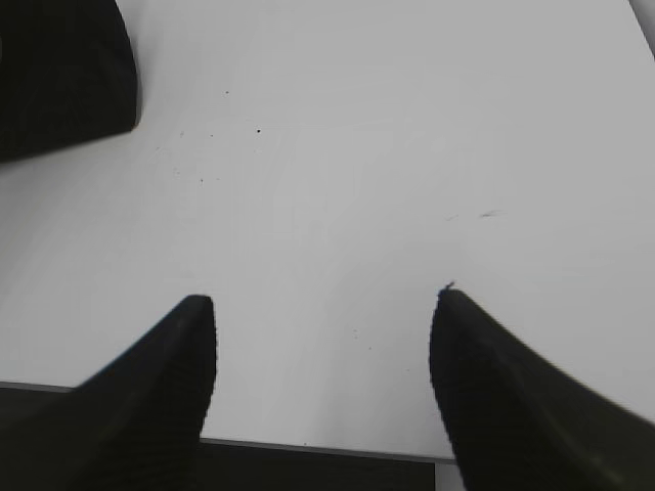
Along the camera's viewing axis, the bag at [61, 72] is 16 inches out.
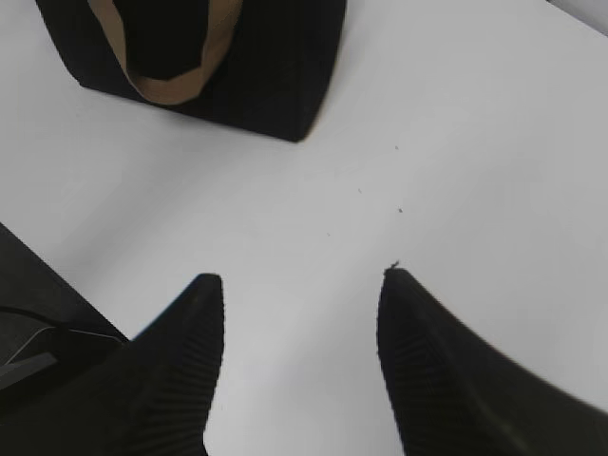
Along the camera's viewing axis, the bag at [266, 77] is 15 inches out.
